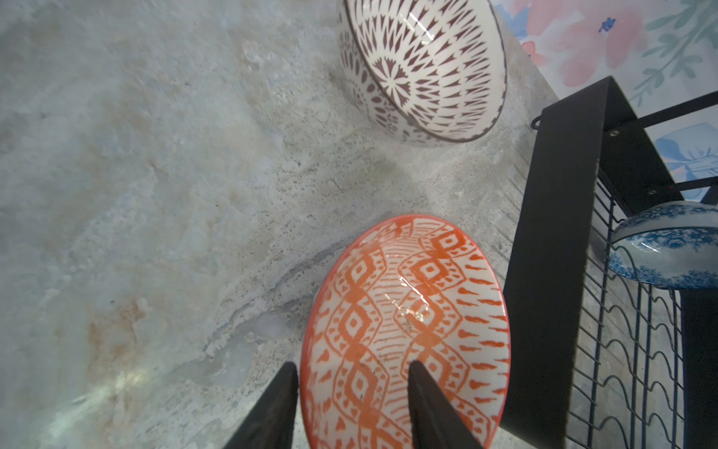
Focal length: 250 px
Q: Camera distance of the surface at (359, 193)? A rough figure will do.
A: 170 mm.
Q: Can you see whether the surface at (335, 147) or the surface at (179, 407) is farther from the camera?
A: The surface at (335, 147).
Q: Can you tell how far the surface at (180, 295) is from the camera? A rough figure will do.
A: 120 mm.
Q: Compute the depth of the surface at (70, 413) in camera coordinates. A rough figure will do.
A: 99 mm.
